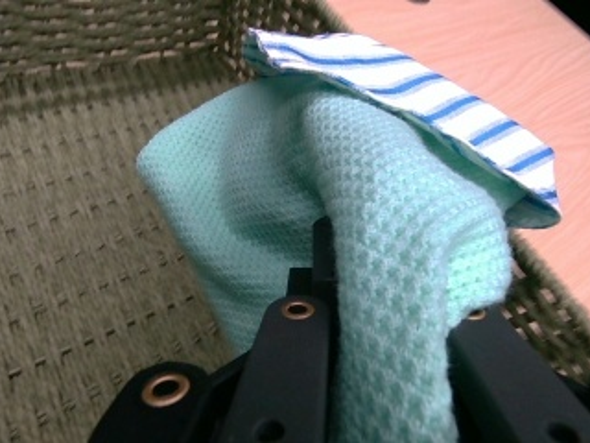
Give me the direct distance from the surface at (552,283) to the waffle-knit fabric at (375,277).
About 4.5 in.

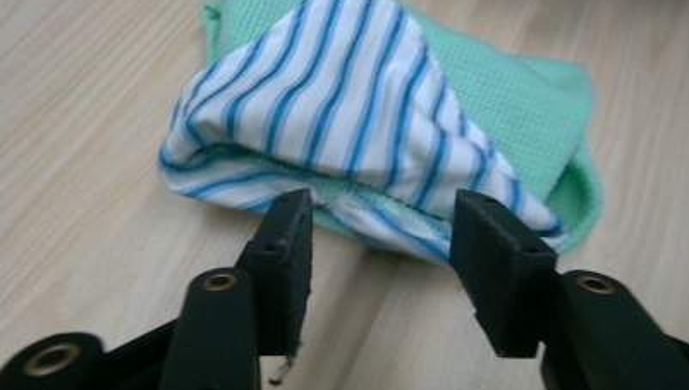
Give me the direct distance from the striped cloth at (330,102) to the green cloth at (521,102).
About 2.9 in.

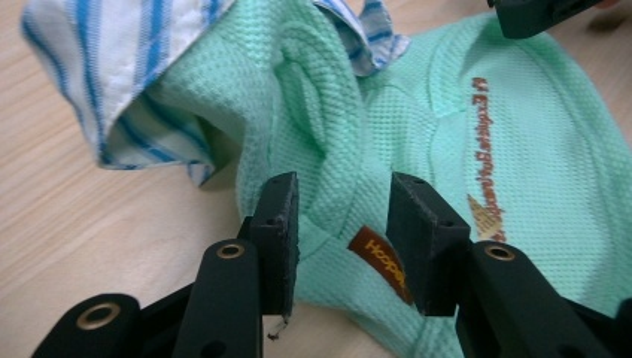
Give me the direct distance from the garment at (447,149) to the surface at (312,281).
About 3.5 in.

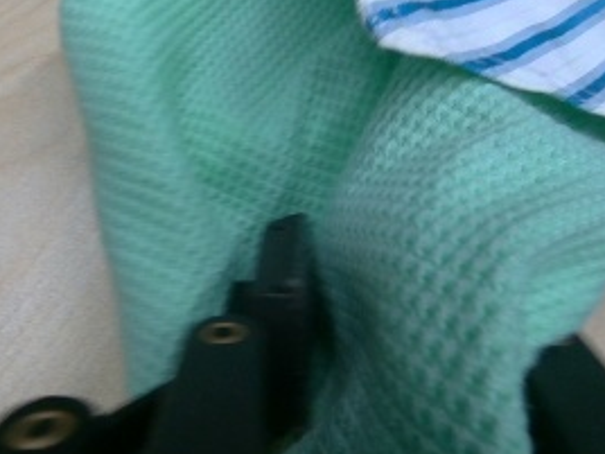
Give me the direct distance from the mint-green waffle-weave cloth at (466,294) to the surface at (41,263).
About 3.4 in.

